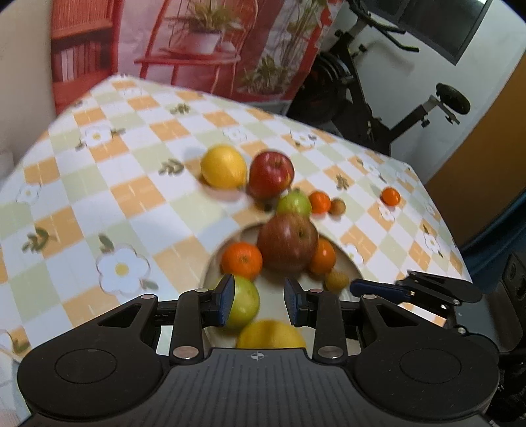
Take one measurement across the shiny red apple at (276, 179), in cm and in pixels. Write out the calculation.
Real span ≈ 5.6 cm
Endpoints: (249, 170), (291, 185)
Apparent span = √((291 − 249)² + (185 − 170)²) = 45 px
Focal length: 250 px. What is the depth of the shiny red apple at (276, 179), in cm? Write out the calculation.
Depth = focal length × real span ÷ apparent span = 250 × 5.6 ÷ 45 = 31.1 cm
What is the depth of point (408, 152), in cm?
130.5
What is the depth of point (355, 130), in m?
1.260
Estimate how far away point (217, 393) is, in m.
0.045
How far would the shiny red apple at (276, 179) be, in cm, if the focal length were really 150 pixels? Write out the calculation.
Depth = focal length × real span ÷ apparent span = 150 × 5.6 ÷ 45 = 18.7 cm
